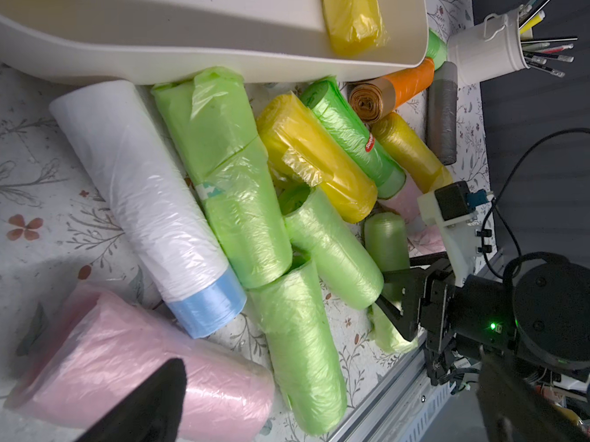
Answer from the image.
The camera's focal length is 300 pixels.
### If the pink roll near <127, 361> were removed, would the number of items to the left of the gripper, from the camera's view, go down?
yes

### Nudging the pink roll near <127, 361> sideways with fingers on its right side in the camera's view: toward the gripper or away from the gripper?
away from the gripper

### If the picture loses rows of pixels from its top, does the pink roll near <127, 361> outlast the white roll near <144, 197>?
yes

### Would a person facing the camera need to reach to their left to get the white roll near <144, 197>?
no

